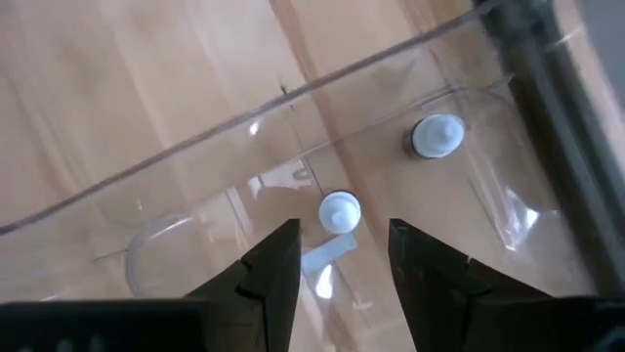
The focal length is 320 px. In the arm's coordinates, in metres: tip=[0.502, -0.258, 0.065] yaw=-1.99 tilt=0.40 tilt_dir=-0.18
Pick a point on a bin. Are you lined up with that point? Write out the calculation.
Bin: pixel (177, 166)
Where the gripper would land: (348, 224)
Error right in the picture ~ -0.096 m
Error up in the picture ~ 0.025 m
Picture right, in the arm's axes = (cos(yaw), sin(yaw)) = (cos(-1.99), sin(-1.99)) = (-0.407, -0.913)
Picture up, in the arm's axes = (-sin(yaw), cos(yaw)) = (0.913, -0.407)
Move = error right * picture right + error up * picture up = -0.096 * (-0.407, -0.913) + 0.025 * (0.913, -0.407) = (0.062, 0.077) m
New position = tip + move = (0.502, -0.258) + (0.062, 0.077) = (0.564, -0.181) m
Length of the move = sqrt(0.062**2 + 0.077**2) = 0.099 m
Lined up (within 0.02 m)? 0.099 >= 0.02, so no
